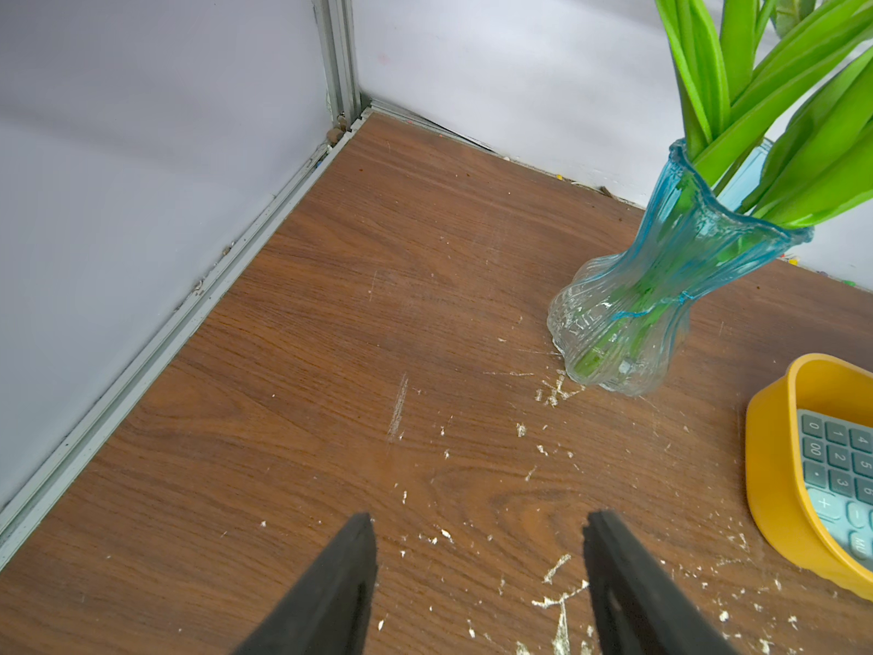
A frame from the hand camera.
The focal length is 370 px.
When the gripper slides sideways to push the calculator at 871,473, which side of the gripper leads, left or right, from the camera's view?
Answer:
Right.
If this photo were printed on thin paper and viewed through the back against a light, would the calculator at 871,473 appear to the left or right of the vase at 620,323?
Answer:
Left.
Suppose someone nudged the vase at 620,323 closer to the gripper. In the camera's view, would it shift left or right?
Answer:
Left.
